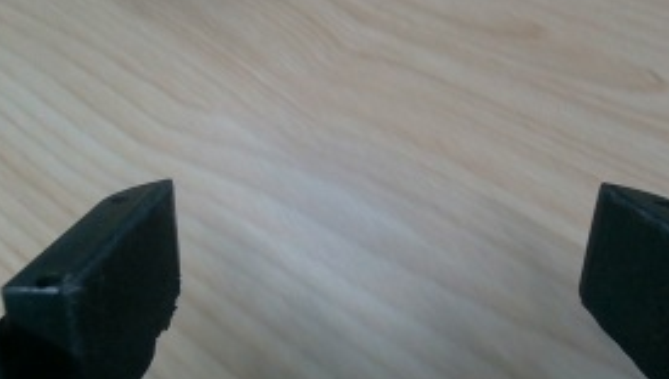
Prompt: Find the distance between point x=582, y=142 and the camera.
Response: Around 155 mm

Prompt: Range to point x=570, y=115?
Response: Around 161 mm

Prompt: What's the depth of point x=426, y=3 in this frame?
Response: Around 194 mm

Prompt: Distance of point x=611, y=304 from the lens?
Response: Around 89 mm

Prompt: camera to point x=478, y=20 distance pls
Response: Around 188 mm

Prompt: Distance of point x=611, y=304 relative to point x=582, y=142?
Response: Around 78 mm

Prompt: Please verify whether the lens is less than 100 mm from point x=135, y=42. True or false?
Response: False

